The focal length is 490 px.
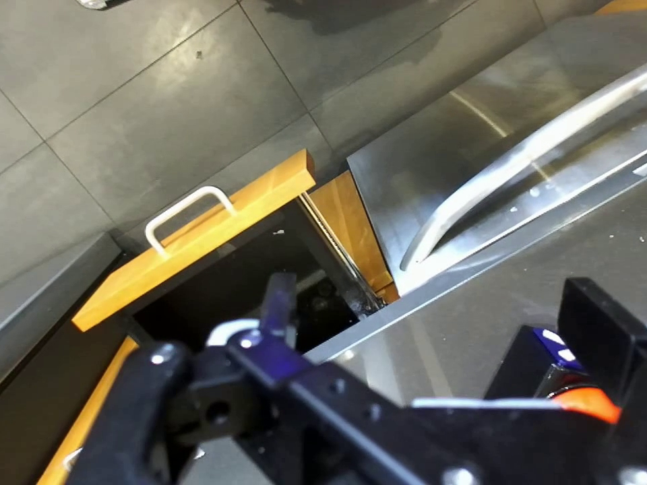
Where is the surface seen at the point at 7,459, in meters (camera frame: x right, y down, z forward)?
(-0.459, 0.316, 0.735)

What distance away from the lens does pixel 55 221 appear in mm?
1342

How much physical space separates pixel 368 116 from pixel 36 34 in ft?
2.640

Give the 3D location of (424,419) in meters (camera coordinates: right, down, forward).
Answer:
(0.018, 0.032, 0.088)

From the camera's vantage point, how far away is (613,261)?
0.478 meters

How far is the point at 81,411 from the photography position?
897 millimetres

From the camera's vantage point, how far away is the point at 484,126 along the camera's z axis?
82.8cm

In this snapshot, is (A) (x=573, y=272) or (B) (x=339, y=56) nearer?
(A) (x=573, y=272)

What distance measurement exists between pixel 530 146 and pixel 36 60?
117.4 cm

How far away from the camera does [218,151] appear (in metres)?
1.282

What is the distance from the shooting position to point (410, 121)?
1159 mm

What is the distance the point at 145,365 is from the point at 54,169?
4.511 ft

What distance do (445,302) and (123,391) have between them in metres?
0.426

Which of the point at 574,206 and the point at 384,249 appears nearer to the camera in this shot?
the point at 574,206

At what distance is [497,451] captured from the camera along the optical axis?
0.270 feet

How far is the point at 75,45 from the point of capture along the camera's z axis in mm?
1191

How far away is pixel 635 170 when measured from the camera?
1.541ft

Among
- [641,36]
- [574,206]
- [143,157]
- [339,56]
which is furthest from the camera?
[143,157]

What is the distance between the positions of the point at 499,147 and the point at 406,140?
1.121ft

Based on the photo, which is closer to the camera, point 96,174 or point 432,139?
point 432,139

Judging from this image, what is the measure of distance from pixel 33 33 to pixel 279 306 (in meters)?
1.335

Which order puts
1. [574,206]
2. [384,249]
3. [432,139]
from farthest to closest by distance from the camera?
[432,139] > [384,249] > [574,206]

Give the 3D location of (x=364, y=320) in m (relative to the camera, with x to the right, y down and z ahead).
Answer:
(0.045, 0.084, 0.529)
